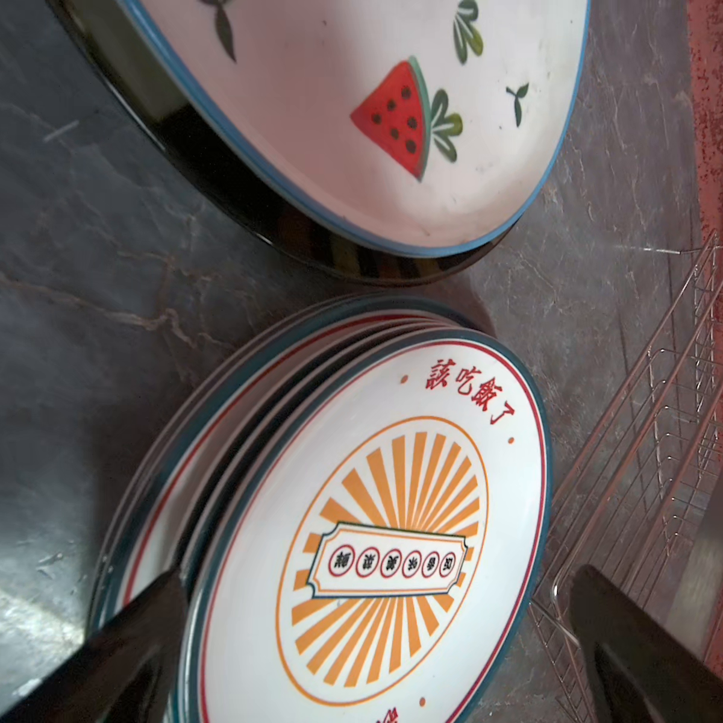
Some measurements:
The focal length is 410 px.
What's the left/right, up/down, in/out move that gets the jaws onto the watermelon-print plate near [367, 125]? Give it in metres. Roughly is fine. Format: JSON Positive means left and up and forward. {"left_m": 0.00, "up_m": 0.09, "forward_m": 0.08}
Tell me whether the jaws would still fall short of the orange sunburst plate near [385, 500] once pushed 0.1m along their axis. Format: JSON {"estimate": false}
